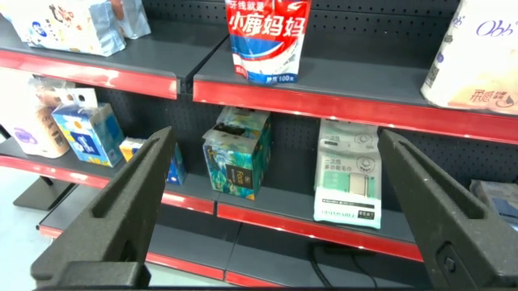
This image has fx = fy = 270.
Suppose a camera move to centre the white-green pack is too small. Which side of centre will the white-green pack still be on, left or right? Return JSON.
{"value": "right"}
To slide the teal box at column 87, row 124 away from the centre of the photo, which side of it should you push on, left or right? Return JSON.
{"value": "right"}
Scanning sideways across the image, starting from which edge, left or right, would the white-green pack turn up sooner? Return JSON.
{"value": "right"}
